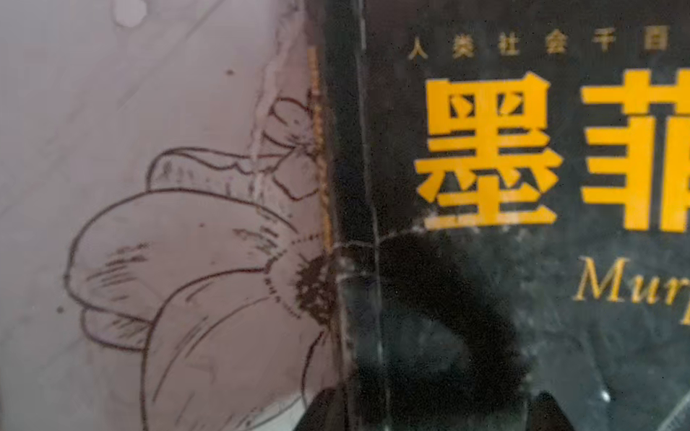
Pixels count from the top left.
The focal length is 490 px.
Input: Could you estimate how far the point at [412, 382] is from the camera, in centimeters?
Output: 9.8
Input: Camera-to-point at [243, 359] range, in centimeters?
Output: 10.7
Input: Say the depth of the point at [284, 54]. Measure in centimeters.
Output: 9.6
